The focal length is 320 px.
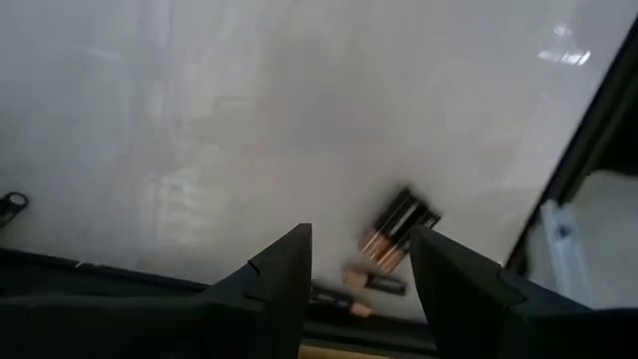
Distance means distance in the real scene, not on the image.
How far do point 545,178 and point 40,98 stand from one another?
0.290 metres

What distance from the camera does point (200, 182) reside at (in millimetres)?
185

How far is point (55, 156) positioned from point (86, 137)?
21mm

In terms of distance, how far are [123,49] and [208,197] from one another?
0.285 ft

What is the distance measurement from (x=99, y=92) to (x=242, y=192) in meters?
0.089

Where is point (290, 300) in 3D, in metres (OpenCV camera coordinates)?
(-0.007, 0.027, 0.075)

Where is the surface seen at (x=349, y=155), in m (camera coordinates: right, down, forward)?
(0.016, -0.016, 0.187)

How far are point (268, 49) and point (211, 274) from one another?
141 mm

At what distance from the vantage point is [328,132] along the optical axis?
18.1 cm

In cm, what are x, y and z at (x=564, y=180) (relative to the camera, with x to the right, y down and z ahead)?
(14.9, -0.1, 19.6)

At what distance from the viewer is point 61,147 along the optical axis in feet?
0.560

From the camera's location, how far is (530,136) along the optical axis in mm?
192

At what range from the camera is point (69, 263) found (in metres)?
0.194

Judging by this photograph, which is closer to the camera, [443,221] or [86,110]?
[86,110]

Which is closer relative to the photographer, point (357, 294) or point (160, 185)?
point (160, 185)

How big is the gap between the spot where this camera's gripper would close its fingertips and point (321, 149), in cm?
8.4

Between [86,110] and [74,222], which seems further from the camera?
[74,222]

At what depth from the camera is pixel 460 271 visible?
70 millimetres

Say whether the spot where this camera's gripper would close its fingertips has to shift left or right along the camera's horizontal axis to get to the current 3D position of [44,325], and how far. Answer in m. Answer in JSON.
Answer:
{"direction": "left", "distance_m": 0.041}

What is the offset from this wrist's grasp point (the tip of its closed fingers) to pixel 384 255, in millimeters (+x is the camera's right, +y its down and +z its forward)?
(28, 26, 89)

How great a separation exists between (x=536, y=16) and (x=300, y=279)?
7.27 inches

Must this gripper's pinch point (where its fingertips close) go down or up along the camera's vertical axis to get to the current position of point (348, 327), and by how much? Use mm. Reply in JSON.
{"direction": "down", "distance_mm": 76}

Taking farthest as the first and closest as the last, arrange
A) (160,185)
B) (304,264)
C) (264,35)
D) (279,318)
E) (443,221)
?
(443,221), (160,185), (264,35), (304,264), (279,318)

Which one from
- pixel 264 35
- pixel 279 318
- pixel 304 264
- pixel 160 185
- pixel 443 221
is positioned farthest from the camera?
pixel 443 221

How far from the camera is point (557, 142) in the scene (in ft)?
0.638

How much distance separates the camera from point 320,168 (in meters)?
0.188

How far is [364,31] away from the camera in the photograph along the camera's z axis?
0.164m
